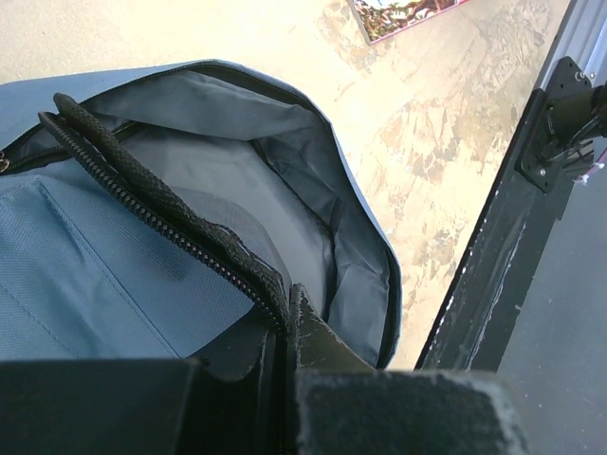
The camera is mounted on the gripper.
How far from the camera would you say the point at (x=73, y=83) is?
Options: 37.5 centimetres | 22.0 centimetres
22.0 centimetres
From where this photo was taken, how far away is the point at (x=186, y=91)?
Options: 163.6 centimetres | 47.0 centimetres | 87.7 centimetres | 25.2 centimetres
25.2 centimetres
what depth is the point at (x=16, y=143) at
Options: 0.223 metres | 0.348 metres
0.223 metres
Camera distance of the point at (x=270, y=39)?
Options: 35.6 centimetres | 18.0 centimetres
35.6 centimetres
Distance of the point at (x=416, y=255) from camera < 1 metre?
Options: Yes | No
Yes
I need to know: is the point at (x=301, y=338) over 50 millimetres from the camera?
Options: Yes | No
Yes
